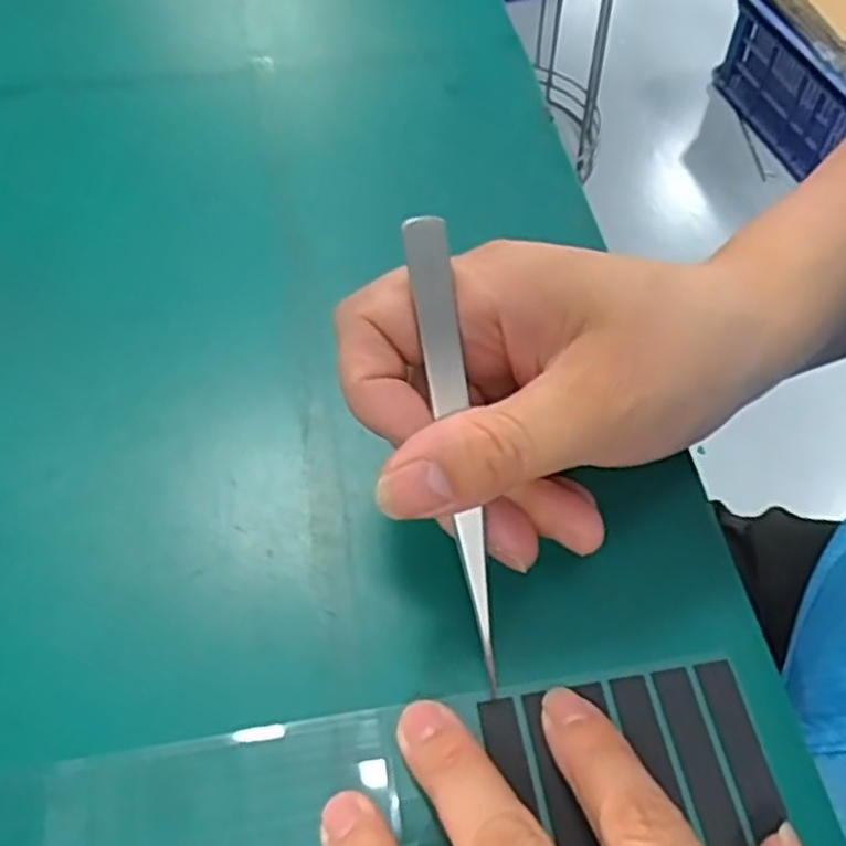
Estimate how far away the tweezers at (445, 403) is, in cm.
20.8
